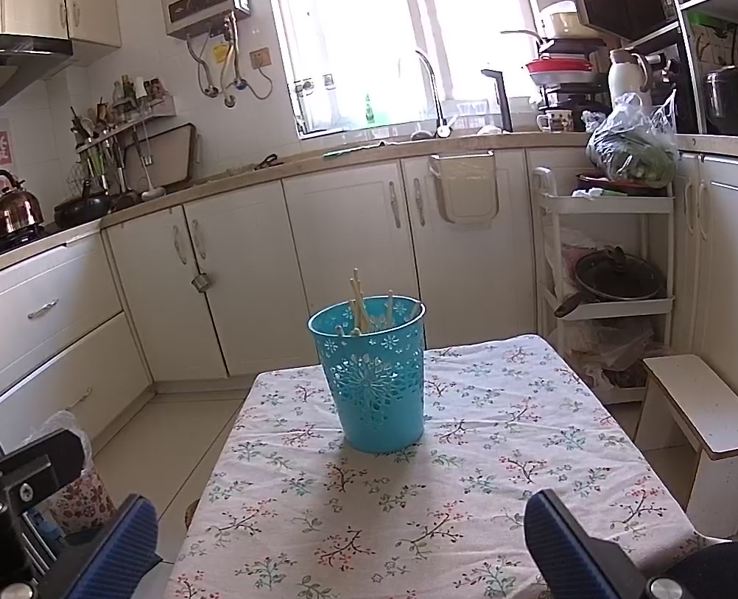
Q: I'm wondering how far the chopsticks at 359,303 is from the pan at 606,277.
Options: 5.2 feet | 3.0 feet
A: 3.0 feet
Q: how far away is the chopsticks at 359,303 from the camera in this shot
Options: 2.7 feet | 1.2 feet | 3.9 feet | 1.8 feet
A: 1.8 feet
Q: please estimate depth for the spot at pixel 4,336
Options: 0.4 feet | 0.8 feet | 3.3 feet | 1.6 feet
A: 3.3 feet
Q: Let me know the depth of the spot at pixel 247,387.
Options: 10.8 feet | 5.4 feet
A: 5.4 feet
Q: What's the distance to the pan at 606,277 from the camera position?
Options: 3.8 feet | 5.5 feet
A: 3.8 feet
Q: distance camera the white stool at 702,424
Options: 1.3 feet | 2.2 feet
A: 2.2 feet
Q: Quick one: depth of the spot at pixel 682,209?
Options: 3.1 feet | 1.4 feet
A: 3.1 feet
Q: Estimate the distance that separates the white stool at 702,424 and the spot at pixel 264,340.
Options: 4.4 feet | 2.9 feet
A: 4.4 feet
